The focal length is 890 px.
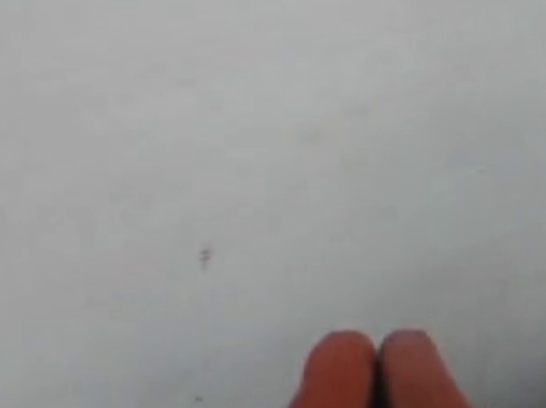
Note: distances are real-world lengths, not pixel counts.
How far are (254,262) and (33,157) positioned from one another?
0.223ft

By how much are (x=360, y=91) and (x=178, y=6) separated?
0.066 metres

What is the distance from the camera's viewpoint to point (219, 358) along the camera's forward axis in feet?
0.830

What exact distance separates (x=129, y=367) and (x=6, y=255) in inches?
1.69

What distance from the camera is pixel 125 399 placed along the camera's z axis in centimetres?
24.0

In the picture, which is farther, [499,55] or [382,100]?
[499,55]

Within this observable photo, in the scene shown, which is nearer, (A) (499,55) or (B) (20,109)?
(B) (20,109)

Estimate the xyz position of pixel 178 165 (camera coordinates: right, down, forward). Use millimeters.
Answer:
(-28, -12, 266)

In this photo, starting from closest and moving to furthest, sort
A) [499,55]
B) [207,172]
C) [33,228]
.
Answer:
[33,228], [207,172], [499,55]

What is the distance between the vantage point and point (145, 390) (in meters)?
0.243

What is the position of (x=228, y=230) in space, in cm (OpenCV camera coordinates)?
(-1.3, 0.8, 26.6)

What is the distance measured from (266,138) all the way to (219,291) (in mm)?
52

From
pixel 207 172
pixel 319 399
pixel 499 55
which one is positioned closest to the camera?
pixel 319 399

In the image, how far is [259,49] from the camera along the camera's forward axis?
290 mm

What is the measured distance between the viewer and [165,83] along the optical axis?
27.3 cm

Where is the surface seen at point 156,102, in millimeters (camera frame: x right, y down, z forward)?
(-35, -31, 270)

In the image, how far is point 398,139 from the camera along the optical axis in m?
0.300

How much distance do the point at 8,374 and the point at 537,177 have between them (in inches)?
7.53

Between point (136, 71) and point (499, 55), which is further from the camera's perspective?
point (499, 55)

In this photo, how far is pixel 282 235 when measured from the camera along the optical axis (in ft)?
0.892

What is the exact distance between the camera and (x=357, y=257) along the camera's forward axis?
27.9 cm

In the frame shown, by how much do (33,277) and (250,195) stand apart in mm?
66

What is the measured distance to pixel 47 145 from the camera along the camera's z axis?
0.253 metres
